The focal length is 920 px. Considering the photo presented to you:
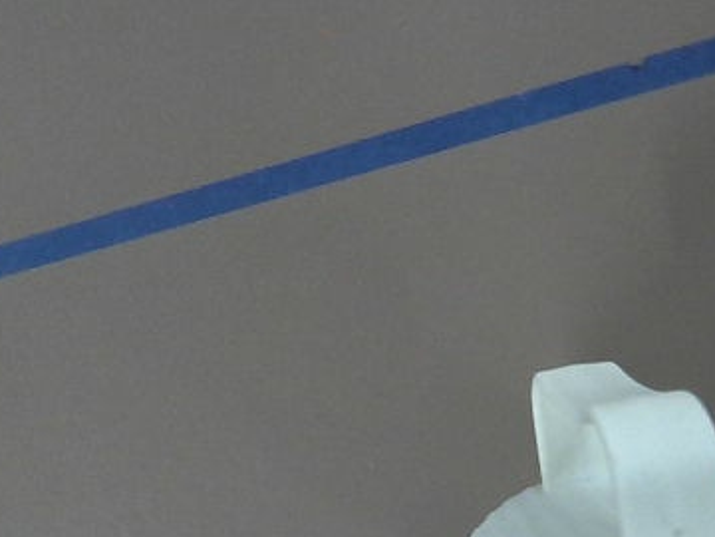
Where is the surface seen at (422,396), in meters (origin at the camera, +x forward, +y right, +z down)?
(0.285, 0.020, 0.040)

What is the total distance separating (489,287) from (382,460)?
0.211ft

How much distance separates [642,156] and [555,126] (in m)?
0.027

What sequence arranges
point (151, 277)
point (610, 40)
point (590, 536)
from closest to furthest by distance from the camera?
point (590, 536)
point (610, 40)
point (151, 277)

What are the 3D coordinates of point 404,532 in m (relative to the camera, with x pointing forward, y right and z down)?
(0.290, 0.015, 0.084)

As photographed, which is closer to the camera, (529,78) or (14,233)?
(529,78)

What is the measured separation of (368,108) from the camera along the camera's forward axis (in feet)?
0.920

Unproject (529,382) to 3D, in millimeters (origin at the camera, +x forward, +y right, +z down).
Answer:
(280, 53, 35)

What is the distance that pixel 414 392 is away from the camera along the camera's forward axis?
286 millimetres

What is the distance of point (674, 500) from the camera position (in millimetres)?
171

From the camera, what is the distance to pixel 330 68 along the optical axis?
0.281m

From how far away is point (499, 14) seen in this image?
0.273 metres

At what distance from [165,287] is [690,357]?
163mm

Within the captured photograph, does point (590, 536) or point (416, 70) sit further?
point (416, 70)

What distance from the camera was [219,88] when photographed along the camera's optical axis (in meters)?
0.287

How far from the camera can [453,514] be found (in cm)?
28.7

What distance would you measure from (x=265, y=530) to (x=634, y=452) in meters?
0.158

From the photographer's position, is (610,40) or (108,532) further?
(108,532)

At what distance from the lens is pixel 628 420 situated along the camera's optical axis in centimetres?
17.5

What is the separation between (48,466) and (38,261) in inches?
2.64

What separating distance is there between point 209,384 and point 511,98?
0.129m

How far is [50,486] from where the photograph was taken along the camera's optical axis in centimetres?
30.7

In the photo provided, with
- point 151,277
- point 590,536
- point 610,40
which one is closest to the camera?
point 590,536
